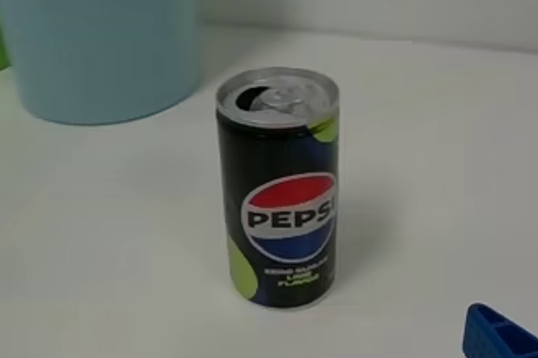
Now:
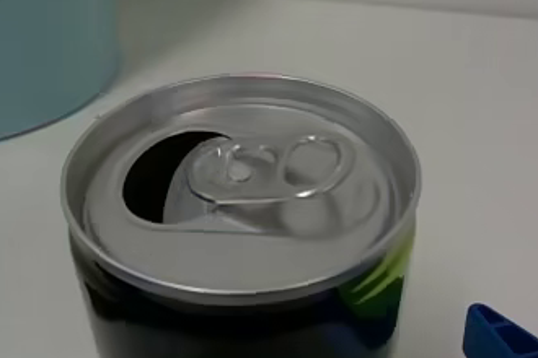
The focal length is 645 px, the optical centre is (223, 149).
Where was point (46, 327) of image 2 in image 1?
[172, 209]
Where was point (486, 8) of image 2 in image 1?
[453, 42]
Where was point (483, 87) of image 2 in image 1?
[439, 92]
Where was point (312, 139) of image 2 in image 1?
[302, 86]
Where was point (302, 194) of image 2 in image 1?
[299, 102]
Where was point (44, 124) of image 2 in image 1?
[156, 111]
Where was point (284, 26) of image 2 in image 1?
[311, 53]
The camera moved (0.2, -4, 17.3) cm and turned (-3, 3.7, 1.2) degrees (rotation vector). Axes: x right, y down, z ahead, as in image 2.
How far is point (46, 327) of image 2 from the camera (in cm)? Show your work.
In image 1: (172, 209)
Lens distortion: small
Corrected for the turn = (172, 209) rotated by (3, -3.7, -1.2) degrees = (131, 177)
Parallax in y = 177 - 327 = -150 px
Pixels from centre = 177 - 149 = 28 px
Depth = (focal length * move down - pixels from centre * move ahead) / parallax = (645 * (-4) - 28 * 17.3) / (-150) = (-2580 - 484.4) / (-150) = -3064.4 / (-150) = 20.4 cm
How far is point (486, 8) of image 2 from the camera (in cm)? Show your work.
In image 1: (453, 42)
Lens distortion: small
Corrected for the turn = (453, 42) rotated by (3, -3.7, -1.2) degrees = (407, 5)
Parallax in x = 407 - 486 = -79 px
Pixels from centre = 407 - 223 = 184 px
Depth = (focal length * move right - pixels from centre * move ahead) / parallax = (645 * 0.2 - 184 * 17.3) / (-79) = (129 - 3183.2) / (-79) = -3054.2 / (-79) = 38.7 cm
